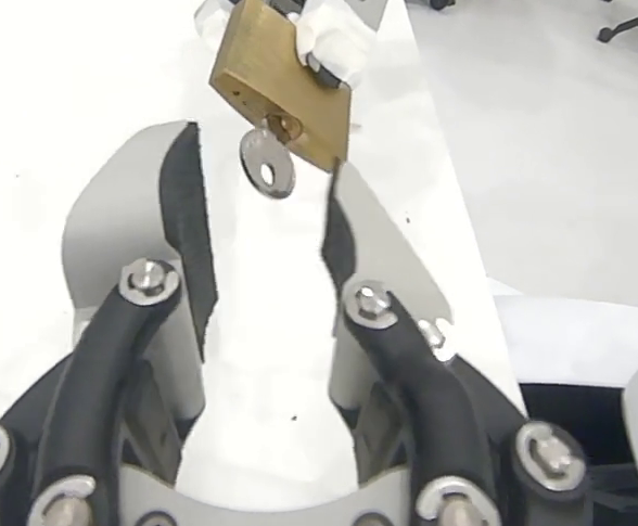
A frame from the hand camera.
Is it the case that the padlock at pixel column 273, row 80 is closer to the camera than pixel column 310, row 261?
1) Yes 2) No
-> 1) Yes
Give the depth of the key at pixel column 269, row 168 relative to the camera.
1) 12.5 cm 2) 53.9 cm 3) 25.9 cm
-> 1) 12.5 cm
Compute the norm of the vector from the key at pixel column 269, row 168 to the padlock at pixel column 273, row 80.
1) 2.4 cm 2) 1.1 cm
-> 1) 2.4 cm
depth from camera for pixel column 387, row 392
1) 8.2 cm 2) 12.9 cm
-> 1) 8.2 cm
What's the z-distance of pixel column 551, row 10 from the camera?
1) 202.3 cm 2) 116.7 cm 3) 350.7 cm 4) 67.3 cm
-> 1) 202.3 cm
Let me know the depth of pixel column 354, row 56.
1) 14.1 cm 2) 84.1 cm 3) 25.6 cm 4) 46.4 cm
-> 1) 14.1 cm
